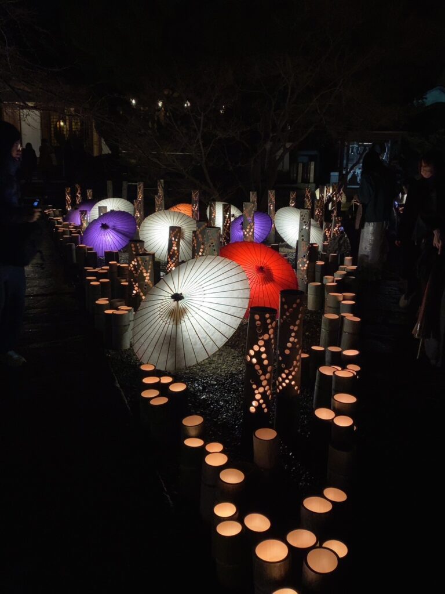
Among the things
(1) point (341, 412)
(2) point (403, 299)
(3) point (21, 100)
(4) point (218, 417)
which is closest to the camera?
(1) point (341, 412)

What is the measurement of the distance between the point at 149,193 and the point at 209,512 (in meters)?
12.4

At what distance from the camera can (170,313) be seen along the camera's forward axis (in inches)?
130

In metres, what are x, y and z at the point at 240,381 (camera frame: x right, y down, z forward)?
(0.14, 0.62, 3.51)

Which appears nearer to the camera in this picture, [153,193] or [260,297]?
[260,297]

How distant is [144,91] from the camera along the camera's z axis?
12.6 m

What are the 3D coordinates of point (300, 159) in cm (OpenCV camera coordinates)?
(321, -567, 1952)

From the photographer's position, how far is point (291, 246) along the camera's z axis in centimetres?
873

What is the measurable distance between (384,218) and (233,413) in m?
4.69

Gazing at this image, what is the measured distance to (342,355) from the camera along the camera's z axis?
3.26 metres

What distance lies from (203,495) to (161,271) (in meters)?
5.11

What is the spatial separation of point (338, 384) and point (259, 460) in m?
0.78

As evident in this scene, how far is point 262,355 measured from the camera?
103 inches

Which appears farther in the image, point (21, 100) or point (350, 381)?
point (21, 100)

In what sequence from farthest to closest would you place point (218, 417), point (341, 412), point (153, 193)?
1. point (153, 193)
2. point (218, 417)
3. point (341, 412)

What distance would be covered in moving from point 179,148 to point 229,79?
2002 millimetres

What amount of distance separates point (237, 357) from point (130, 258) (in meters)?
1.94

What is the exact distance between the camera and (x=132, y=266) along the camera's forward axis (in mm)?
4781

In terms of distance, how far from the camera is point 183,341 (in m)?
3.23

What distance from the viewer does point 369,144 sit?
16.7 meters

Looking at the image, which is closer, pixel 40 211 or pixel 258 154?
pixel 40 211

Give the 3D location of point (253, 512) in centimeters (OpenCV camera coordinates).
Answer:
(13, 87, 191)

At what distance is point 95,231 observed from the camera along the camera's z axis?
7.03 meters
